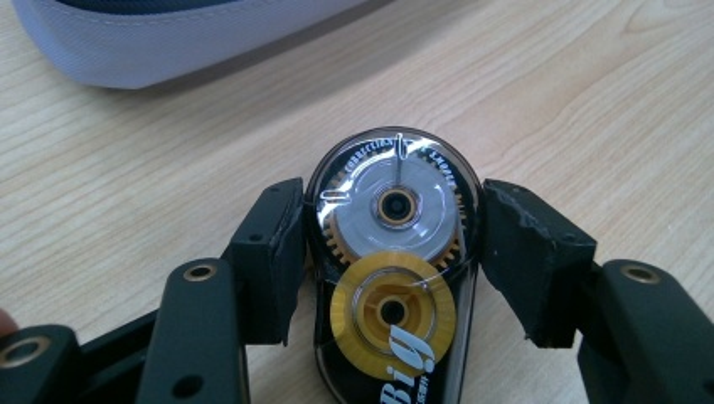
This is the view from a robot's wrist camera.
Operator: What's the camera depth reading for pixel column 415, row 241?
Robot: The camera is 8.5 cm from pixel column 415, row 241.
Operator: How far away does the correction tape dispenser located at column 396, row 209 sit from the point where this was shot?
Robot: Around 8.8 cm.
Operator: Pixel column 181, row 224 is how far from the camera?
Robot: Roughly 11.4 cm from the viewpoint.
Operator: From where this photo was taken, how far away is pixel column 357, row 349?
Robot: Estimated at 7.5 cm.
